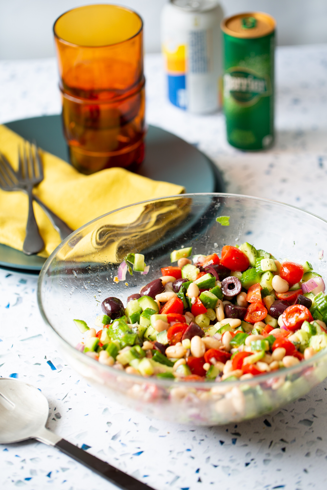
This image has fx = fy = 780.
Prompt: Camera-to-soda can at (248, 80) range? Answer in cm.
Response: 76.2

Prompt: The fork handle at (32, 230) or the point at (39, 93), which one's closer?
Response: fork handle at (32, 230)

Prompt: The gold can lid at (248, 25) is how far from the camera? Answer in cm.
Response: 74.8

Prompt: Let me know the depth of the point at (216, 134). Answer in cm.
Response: 85.5

